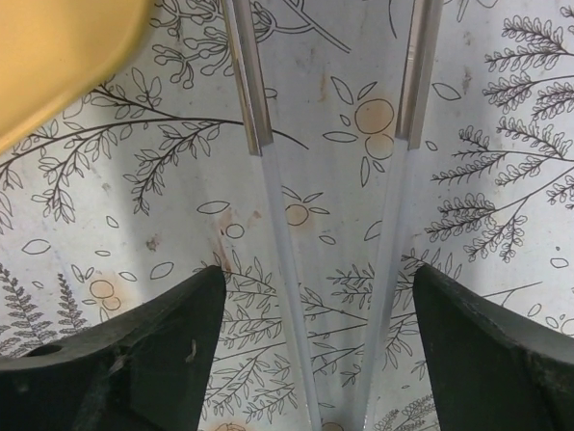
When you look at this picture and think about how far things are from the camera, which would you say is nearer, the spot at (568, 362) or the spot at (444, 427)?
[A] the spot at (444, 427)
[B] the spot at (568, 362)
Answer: [B] the spot at (568, 362)
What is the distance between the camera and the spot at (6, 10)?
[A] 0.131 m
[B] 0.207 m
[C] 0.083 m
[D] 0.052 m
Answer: [A] 0.131 m
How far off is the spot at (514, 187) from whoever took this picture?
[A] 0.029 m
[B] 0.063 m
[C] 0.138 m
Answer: [C] 0.138 m
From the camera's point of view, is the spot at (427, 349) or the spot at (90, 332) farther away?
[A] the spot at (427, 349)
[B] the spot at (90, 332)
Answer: [A] the spot at (427, 349)
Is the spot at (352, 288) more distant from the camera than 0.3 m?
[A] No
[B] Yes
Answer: [A] No
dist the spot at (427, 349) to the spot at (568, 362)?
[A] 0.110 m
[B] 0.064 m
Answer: [B] 0.064 m
